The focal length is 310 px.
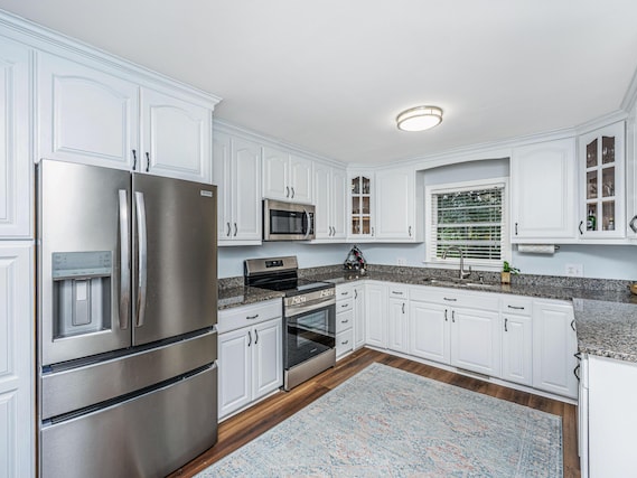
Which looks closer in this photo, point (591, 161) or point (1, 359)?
point (1, 359)

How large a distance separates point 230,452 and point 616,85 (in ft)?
11.5

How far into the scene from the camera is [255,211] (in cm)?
297

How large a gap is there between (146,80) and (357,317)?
3097mm

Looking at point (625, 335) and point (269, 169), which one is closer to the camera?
point (625, 335)

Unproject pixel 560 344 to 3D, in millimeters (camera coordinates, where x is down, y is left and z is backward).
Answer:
(893, -2048, -2643)

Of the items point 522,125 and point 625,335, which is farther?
point 522,125

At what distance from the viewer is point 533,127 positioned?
280cm

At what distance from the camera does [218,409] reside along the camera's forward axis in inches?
90.1

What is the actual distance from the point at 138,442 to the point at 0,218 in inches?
51.2

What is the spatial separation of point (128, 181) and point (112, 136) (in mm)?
341

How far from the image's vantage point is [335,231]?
3.98m

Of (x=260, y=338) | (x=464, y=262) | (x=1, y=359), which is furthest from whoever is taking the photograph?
(x=464, y=262)

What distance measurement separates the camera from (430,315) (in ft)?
11.1

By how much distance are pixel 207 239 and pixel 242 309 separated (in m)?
0.71

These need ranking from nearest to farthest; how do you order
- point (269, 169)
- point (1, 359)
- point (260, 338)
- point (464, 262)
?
point (1, 359) < point (260, 338) < point (269, 169) < point (464, 262)

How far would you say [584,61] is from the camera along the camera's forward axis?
1764 mm

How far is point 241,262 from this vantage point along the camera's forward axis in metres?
3.22

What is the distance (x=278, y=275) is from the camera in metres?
3.51

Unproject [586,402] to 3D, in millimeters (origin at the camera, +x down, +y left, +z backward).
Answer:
(755, -1235, -1440)

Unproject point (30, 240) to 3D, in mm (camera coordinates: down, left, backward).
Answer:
(6, 1361, -1468)

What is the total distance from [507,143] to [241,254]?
2949mm

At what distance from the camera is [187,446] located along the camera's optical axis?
1.91m
